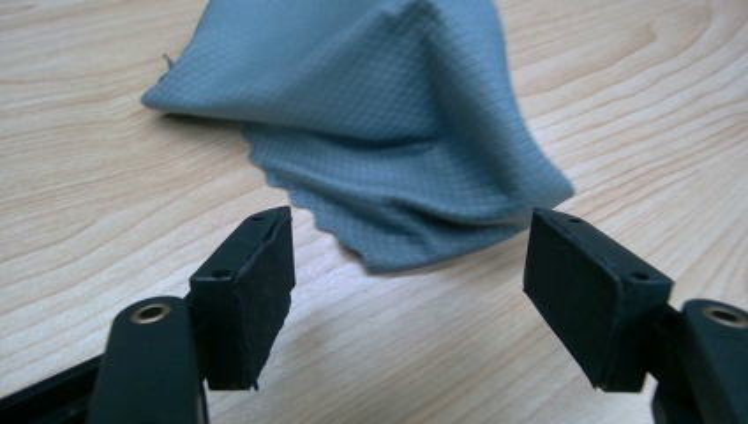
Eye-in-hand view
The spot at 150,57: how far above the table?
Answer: About 0.000 meters
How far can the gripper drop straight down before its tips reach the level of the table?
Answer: About 0.019 meters
